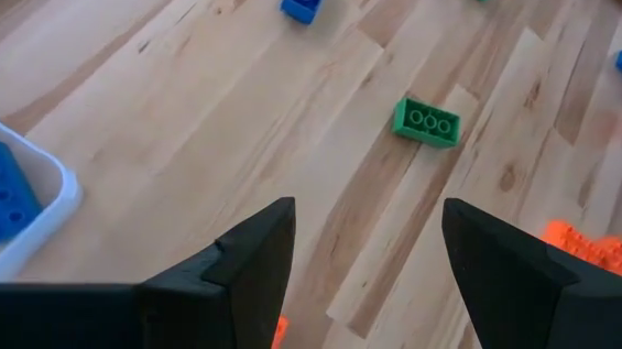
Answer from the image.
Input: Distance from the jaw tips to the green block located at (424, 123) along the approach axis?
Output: ~0.244 m
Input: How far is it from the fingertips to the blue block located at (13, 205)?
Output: ~0.254 m
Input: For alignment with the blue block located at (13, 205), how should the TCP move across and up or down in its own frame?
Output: 0.224 m left, then 0.054 m down
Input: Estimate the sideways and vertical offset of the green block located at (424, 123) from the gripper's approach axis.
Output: 0.069 m right, then 0.037 m down
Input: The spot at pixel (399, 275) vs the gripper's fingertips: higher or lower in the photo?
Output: lower
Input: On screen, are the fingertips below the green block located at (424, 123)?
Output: yes
